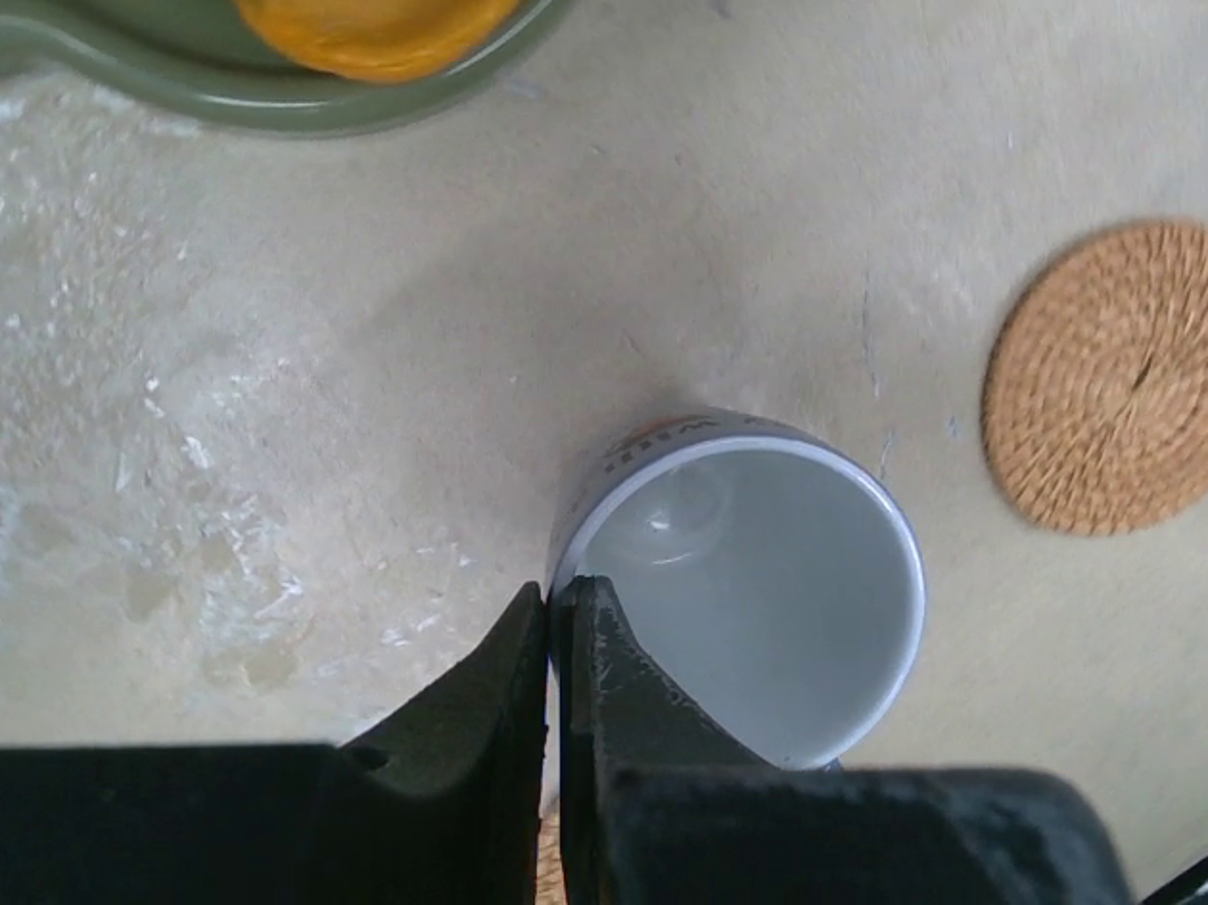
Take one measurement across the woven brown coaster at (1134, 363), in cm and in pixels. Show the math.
Physical size ≈ 9.7 cm
Edges: (1130, 225), (1130, 530)
Size in the image = 530 − 225 = 305 px
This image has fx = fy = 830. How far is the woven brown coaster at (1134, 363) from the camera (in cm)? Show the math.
Depth = focal length × physical size ÷ size in the image = 830 × 9.7 ÷ 305 = 26.4 cm
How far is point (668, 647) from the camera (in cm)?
18.8
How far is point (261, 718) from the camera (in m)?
0.23
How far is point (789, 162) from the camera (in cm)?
21.5
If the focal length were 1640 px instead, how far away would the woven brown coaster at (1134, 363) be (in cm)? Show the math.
Depth = focal length × physical size ÷ size in the image = 1640 × 9.7 ÷ 305 = 52.2 cm
